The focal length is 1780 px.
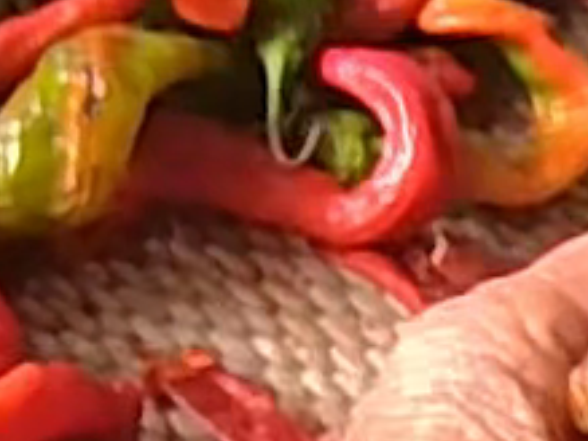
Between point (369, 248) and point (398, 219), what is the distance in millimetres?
12

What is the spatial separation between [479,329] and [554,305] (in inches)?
0.48

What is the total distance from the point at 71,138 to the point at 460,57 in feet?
0.529

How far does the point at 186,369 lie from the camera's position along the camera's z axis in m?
0.462

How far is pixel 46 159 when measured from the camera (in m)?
0.461

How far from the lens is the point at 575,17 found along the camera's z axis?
24.93 inches

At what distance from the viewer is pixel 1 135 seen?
461 millimetres

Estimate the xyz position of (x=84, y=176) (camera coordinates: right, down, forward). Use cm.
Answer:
(-5.5, -1.2, 46.3)

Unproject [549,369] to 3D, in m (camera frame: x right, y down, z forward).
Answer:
(0.035, 0.020, 0.249)

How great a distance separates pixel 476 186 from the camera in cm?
52.1

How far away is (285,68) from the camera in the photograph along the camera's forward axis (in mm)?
520

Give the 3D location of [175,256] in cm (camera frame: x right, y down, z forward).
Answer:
(-3.3, 1.0, 50.5)

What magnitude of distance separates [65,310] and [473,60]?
0.168 metres

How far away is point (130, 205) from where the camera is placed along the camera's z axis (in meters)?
0.491

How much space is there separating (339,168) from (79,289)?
0.281ft

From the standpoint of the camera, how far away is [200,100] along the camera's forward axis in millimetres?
512

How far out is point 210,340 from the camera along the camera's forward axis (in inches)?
19.24
